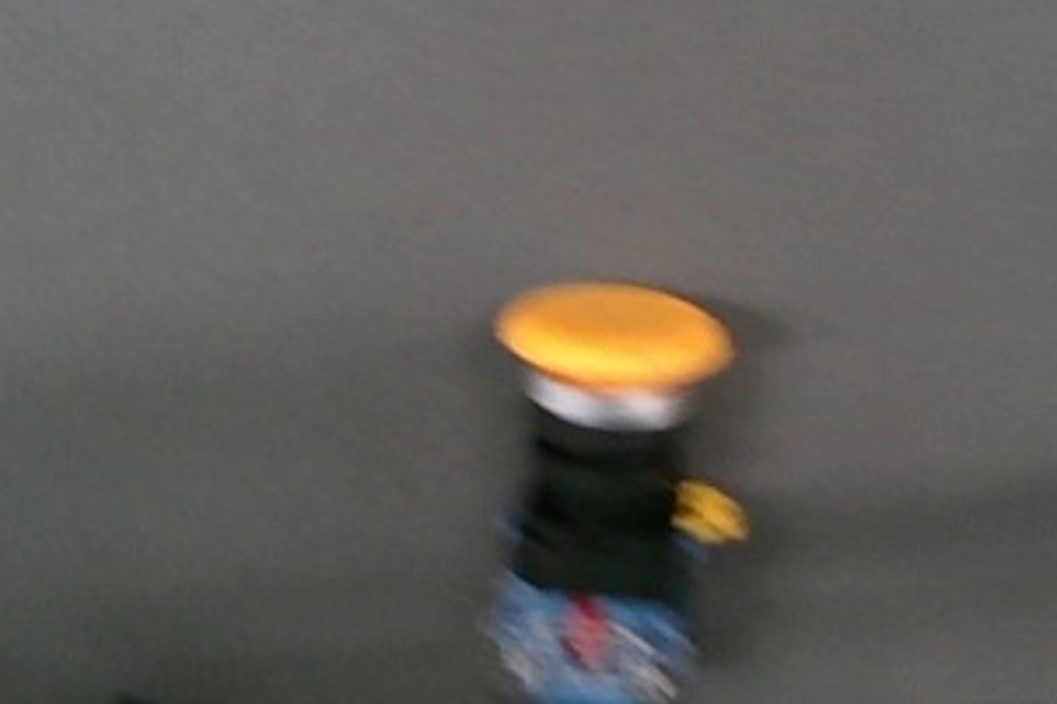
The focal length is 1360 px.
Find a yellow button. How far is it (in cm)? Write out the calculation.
Position in the image: (586, 334)
Edges: (498, 337), (729, 337)
Size in pixels = 729 − 498 = 231 px
Actual size ≈ 4.1 cm
Distance = focal length × actual size / size in pixels = 1360 × 4.1 / 231 = 24.1 cm
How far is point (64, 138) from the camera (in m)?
0.264
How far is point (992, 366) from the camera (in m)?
0.260
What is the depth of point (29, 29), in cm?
26.0
